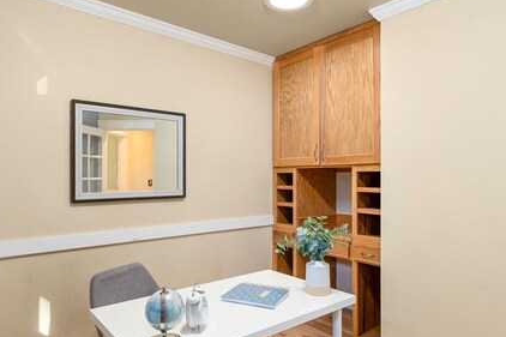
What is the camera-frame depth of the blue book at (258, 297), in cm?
163.6
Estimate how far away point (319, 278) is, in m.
1.656
